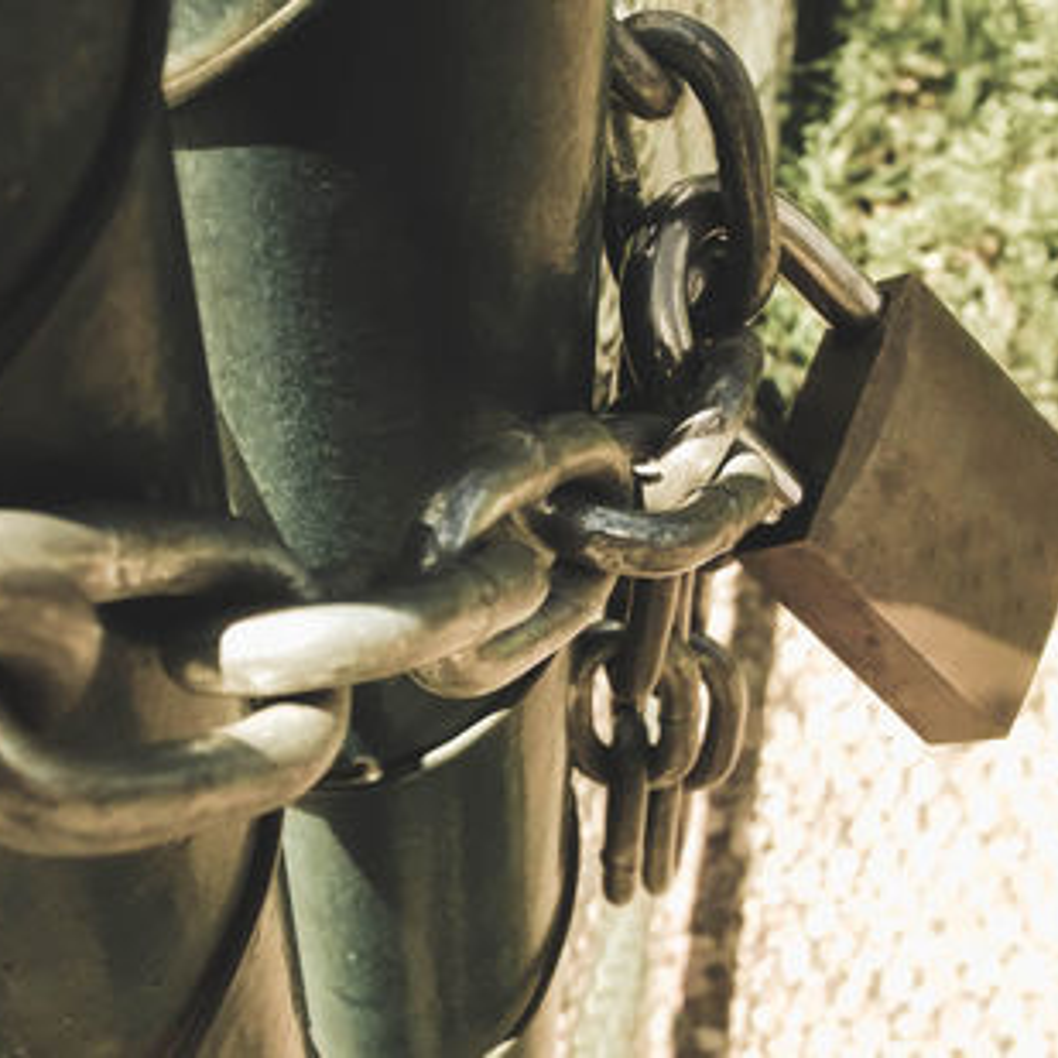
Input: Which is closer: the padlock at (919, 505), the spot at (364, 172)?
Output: the spot at (364, 172)
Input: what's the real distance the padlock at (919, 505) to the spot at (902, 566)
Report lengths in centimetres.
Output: about 0.9 cm
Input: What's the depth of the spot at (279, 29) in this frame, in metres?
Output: about 0.213 m
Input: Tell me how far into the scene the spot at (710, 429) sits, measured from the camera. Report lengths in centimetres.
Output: about 23.8 cm
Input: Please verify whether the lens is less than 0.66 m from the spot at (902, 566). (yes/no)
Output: yes
